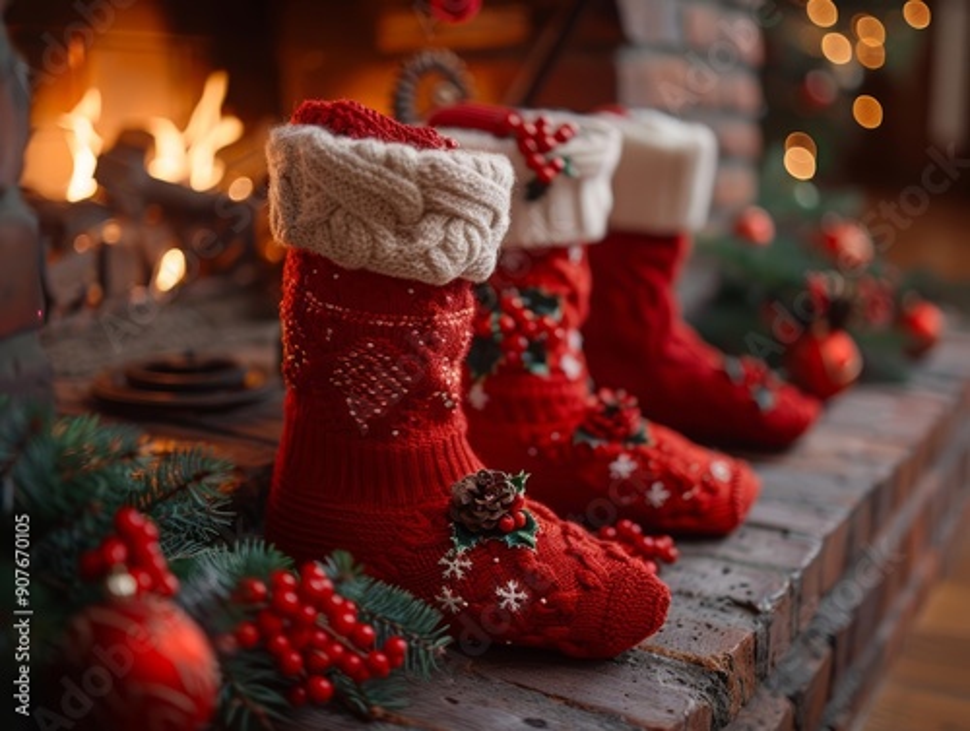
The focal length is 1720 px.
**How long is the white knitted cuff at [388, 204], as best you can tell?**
Roughly 0.123 m.

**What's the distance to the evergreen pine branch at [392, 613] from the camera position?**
Roughly 0.878 m.

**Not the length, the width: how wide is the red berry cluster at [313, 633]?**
Roughly 0.057 m.

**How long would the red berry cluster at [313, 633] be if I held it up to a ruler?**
Roughly 0.084 m.

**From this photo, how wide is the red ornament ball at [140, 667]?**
Roughly 0.069 m.

